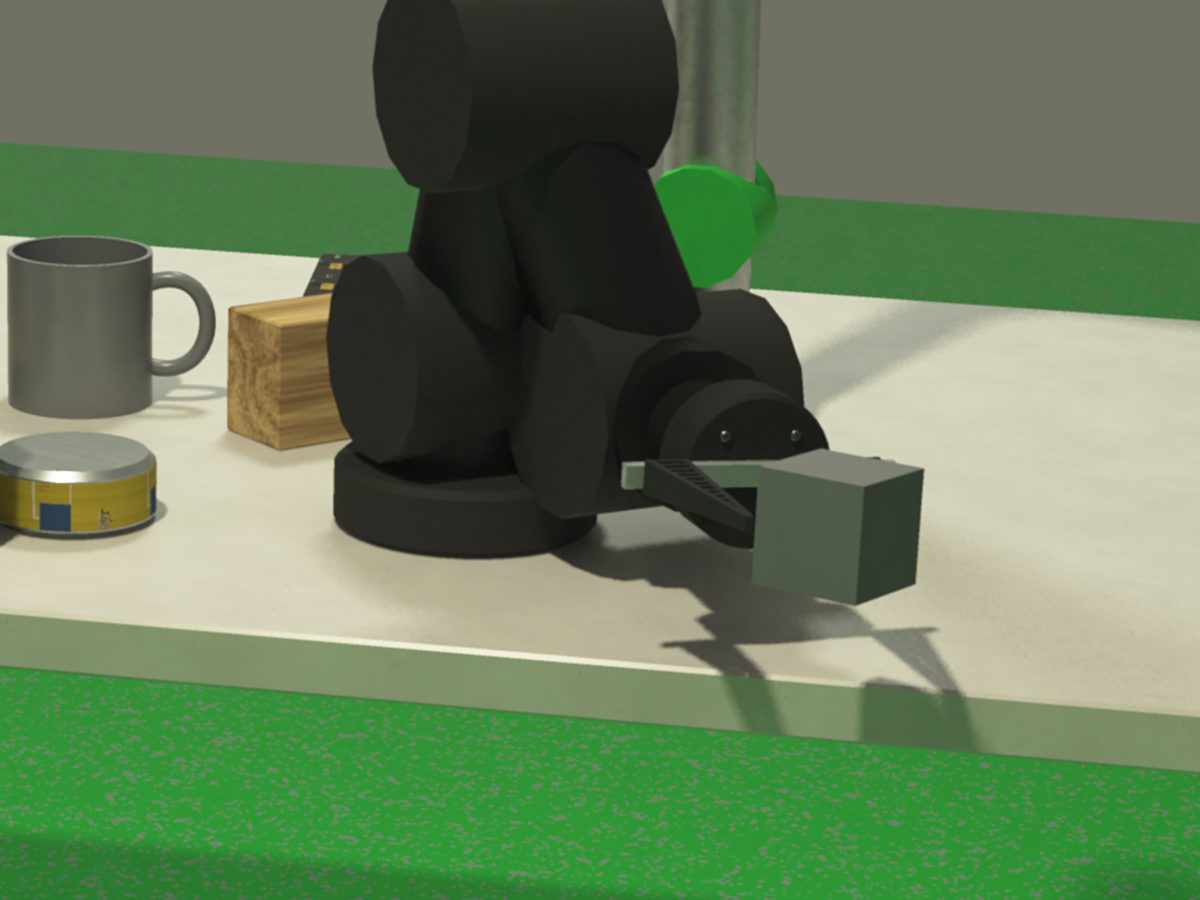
[request] Please compare the can at pixel (x=76, y=485) and the block at pixel (x=837, y=526) and say which is nearer to the camera. Tell me briefly.
[reply] The block is in front.
[request] Please compare point (x=398, y=209) and the mug at pixel (x=90, y=326) and say which is nearer to the camera. Tell me briefly.
[reply] The mug at pixel (x=90, y=326) is in front.
[request] Please compare point (x=406, y=195) and point (x=558, y=533) and say which is nearer to the camera. Tell me briefly.
[reply] Point (x=558, y=533) is in front.
